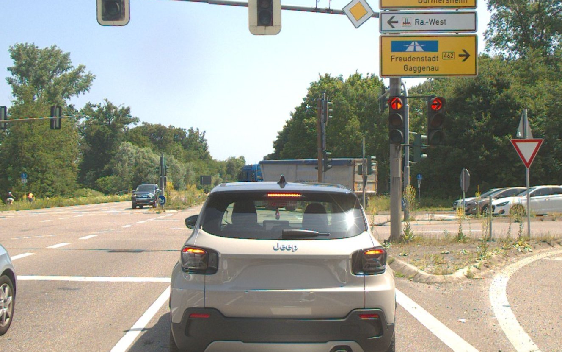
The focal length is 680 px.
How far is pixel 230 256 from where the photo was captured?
493 cm

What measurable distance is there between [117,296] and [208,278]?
4.85 meters

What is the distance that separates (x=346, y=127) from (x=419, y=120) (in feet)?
23.8

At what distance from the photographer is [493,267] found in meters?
12.8

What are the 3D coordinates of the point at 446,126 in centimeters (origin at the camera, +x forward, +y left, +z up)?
(5917, -1431, 410)

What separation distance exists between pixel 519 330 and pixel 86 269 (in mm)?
7985

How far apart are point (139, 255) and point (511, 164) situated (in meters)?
44.1

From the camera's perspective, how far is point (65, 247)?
55.9ft

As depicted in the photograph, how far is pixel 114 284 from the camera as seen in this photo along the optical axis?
10.5 meters

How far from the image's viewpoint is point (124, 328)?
288 inches

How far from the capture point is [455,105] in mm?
57889

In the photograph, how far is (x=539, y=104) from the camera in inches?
2123

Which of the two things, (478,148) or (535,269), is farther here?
(478,148)

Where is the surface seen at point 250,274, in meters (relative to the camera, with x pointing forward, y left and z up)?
(4.95, 0.22, -0.68)

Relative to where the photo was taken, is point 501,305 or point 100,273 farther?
point 100,273

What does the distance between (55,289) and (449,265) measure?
21.6 ft

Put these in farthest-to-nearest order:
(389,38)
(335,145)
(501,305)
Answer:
1. (335,145)
2. (389,38)
3. (501,305)

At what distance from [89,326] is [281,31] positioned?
35.2 ft

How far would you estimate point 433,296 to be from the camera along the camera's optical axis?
31.8 ft

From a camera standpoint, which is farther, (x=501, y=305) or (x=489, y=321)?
(x=501, y=305)

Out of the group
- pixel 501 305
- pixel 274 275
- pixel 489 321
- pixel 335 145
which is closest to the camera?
pixel 274 275

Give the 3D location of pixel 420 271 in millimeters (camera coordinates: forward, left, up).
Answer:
(11688, -2395, -1558)

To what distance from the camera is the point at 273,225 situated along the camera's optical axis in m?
7.34
